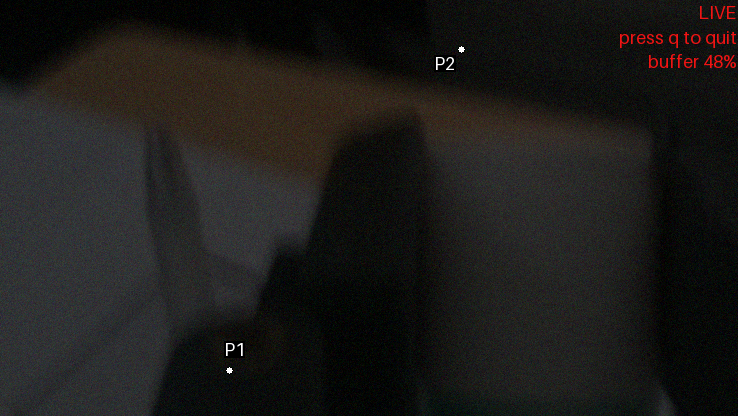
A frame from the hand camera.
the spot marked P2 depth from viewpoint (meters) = 1.67
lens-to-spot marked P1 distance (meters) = 0.07
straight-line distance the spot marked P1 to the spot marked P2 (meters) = 1.64
